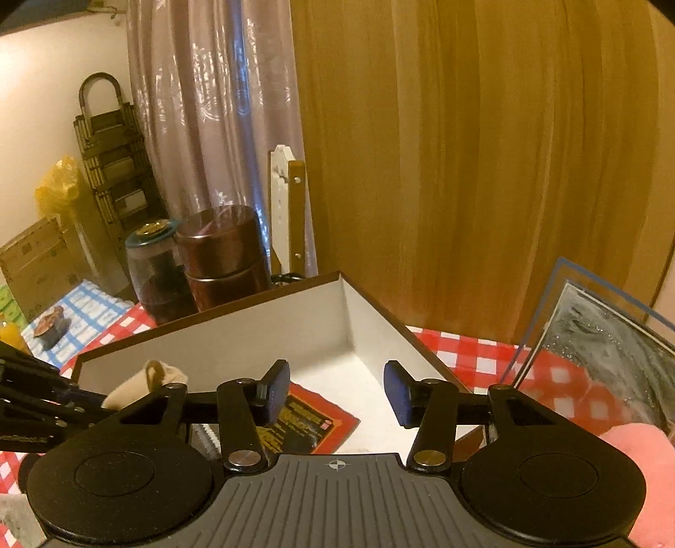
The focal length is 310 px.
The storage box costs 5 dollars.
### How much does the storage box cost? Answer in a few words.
5 dollars

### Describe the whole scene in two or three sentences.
A black gripper reaches toward an open box with a white interior, which holds a red and dark flat item and some cloth. The box rests on a red and white checkered tablecloth, with two dark containers behind it. In the background are a shiny curtain, a wooden panel and a folded step ladder leaning by the wall.

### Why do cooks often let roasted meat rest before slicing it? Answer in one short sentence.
Resting helps the meat keep more of its juices when it is cut.

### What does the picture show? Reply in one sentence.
The picture shows a black gripper in front of an open, white-lined box on a table covered with a checkered cloth.

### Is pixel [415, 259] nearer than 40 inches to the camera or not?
Yes.

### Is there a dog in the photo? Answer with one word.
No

